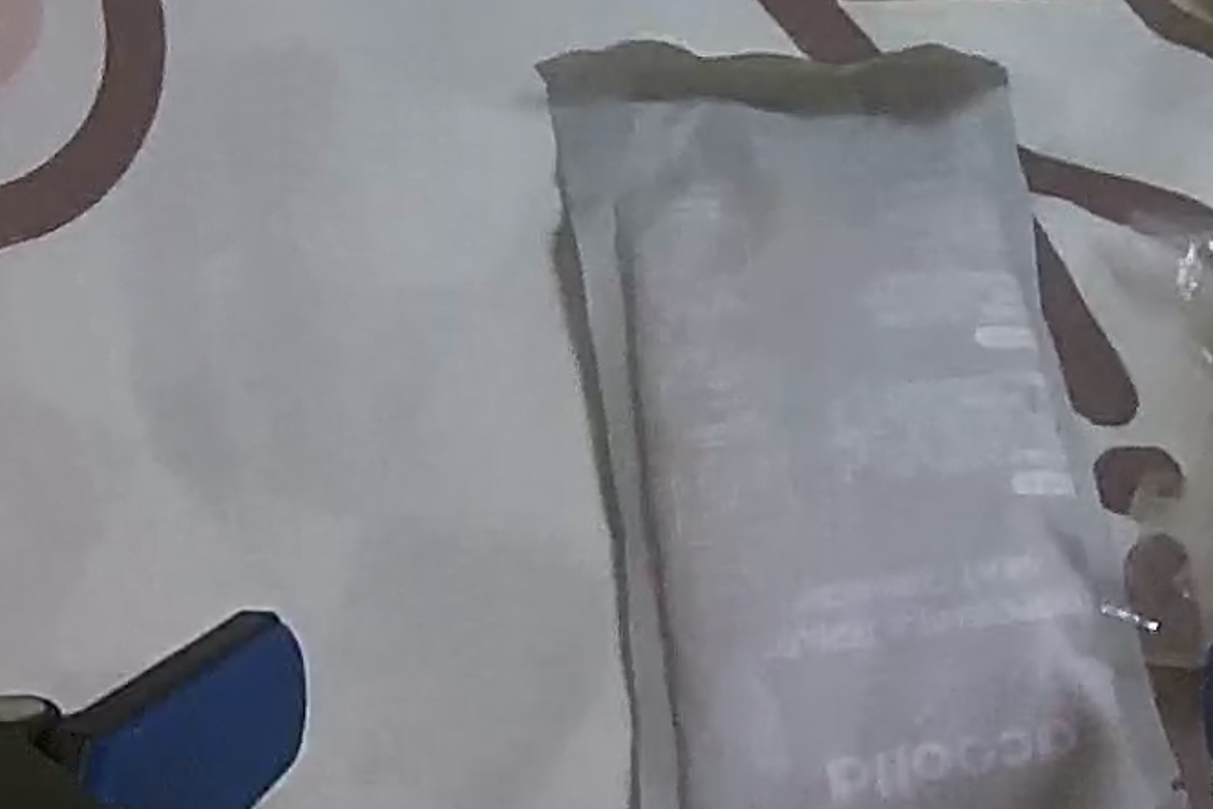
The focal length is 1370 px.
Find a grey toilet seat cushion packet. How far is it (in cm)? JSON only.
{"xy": [883, 645], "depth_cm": 18.1}
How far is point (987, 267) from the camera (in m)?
0.21
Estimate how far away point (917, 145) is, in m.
0.23
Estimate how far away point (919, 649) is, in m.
0.18
